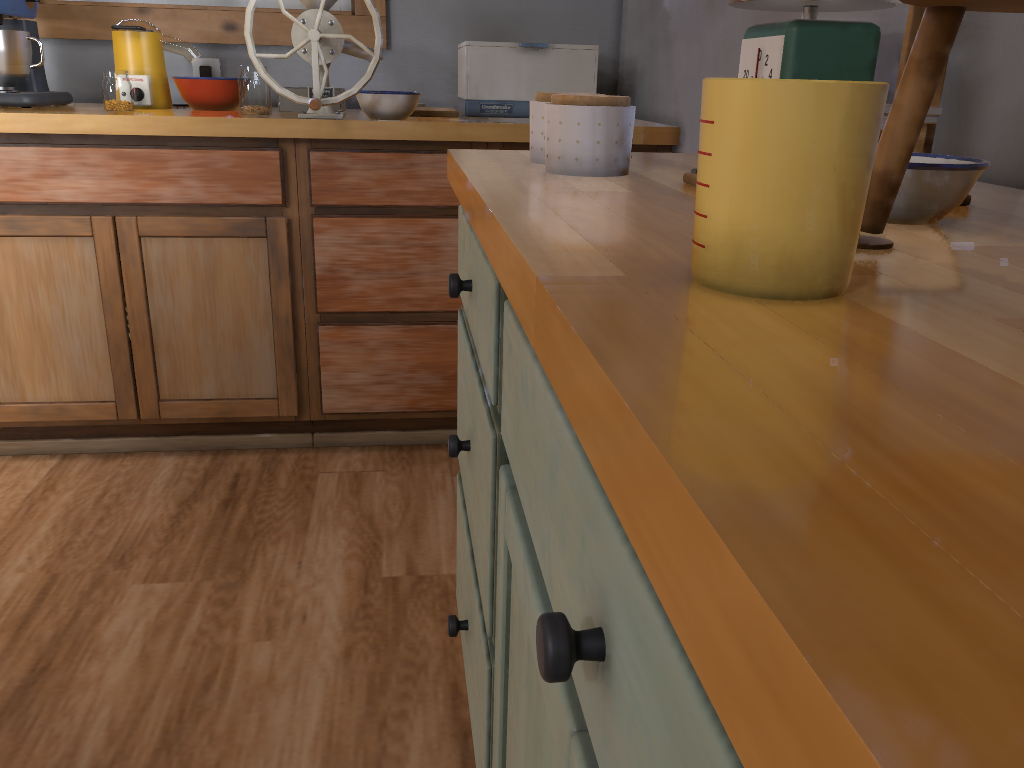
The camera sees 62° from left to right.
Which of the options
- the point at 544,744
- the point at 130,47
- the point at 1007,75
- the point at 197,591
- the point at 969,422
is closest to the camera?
the point at 969,422

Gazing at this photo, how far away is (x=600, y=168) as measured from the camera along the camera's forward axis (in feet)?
3.345

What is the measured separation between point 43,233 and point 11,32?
1.799ft

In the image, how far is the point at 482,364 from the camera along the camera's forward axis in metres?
0.986

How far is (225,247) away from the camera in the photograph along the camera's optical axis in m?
2.229

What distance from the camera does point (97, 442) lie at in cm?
240.9

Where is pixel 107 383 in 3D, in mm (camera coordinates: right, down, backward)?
(-1088, -1, -2309)

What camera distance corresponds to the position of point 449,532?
80.94 inches

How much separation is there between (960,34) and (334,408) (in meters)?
1.759

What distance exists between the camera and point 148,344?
7.479 feet

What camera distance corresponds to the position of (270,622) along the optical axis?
1701mm

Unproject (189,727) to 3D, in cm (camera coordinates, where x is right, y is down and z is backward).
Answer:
(-53.5, 57.0, -142.4)

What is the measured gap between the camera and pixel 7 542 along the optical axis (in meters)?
1.959

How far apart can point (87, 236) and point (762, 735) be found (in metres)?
2.325

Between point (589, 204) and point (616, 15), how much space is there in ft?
7.435

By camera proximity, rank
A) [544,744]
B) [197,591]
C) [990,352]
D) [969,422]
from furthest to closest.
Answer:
[197,591] → [544,744] → [990,352] → [969,422]

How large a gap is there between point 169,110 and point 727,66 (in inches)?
58.64

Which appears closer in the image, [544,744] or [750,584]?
[750,584]

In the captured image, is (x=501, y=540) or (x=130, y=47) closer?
(x=501, y=540)

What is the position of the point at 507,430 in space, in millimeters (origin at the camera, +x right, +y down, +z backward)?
(-4, 41, -763)

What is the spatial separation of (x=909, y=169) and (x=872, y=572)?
1.900 ft

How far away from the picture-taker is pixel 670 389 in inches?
12.62

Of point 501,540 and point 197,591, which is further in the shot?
point 197,591
